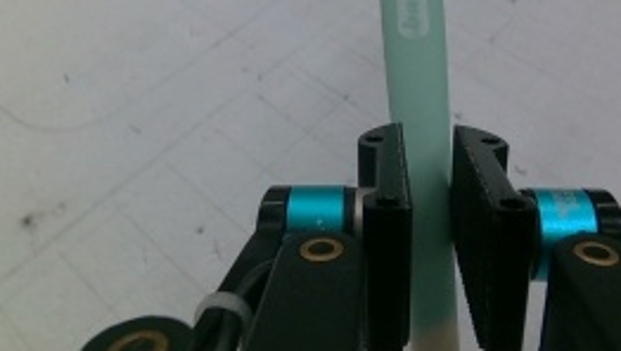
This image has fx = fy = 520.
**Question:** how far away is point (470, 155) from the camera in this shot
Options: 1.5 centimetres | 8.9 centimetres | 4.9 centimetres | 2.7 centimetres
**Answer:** 8.9 centimetres

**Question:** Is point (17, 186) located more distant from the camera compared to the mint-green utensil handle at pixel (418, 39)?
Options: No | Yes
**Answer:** Yes

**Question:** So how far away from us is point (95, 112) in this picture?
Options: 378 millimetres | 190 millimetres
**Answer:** 190 millimetres

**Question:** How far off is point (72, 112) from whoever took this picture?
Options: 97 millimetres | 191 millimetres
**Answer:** 191 millimetres

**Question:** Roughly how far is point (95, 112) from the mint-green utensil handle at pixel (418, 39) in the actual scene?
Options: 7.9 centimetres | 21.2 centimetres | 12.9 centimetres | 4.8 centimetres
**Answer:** 12.9 centimetres

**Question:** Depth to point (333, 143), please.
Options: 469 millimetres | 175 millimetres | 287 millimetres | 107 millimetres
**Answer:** 175 millimetres

